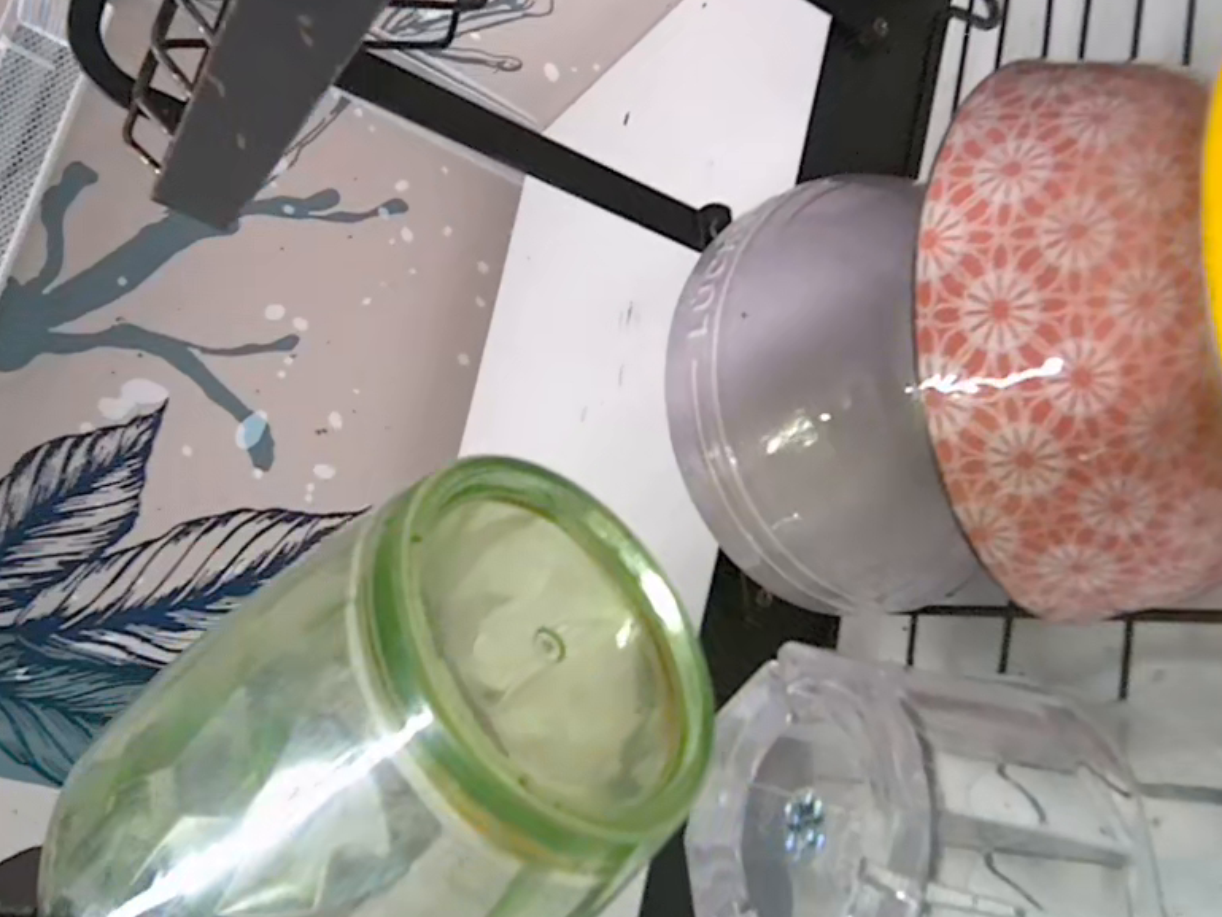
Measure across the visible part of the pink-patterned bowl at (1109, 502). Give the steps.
True size ≈ 10.3 cm
Opposite edges: (1033, 63), (1127, 609)
Apparent size = √((1127 - 1033)² + (609 - 63)²) = 554 px
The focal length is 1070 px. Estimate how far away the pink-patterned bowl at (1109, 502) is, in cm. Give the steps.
Depth = focal length · true size / apparent size = 1070 · 10.3 / 554 = 19.9 cm
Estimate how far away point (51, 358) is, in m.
0.735
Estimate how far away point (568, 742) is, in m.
0.144
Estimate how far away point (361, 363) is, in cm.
84.5
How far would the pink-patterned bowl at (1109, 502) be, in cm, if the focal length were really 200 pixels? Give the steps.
Depth = focal length · true size / apparent size = 200 · 10.3 / 554 = 3.7 cm
